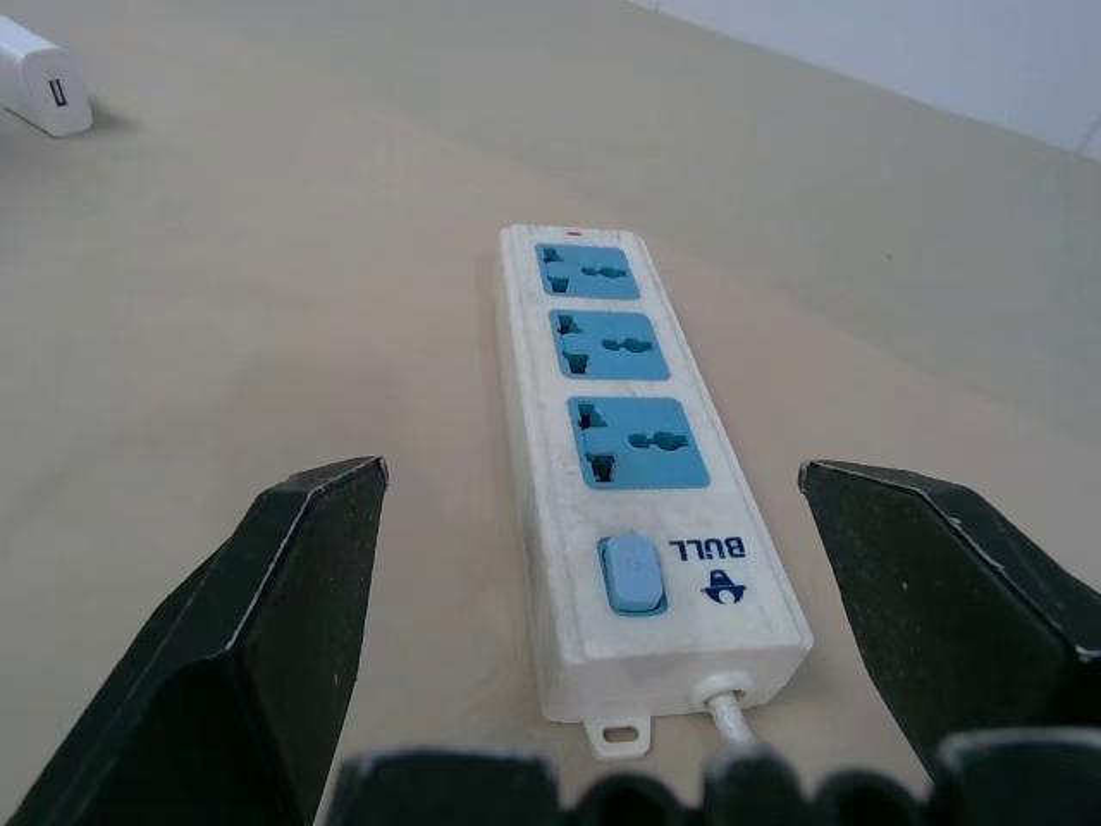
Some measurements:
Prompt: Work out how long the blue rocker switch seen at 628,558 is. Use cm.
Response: 1.8 cm

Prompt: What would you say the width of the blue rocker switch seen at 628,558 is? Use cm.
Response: 1.2 cm

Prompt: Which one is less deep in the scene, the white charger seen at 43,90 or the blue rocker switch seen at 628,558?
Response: the blue rocker switch

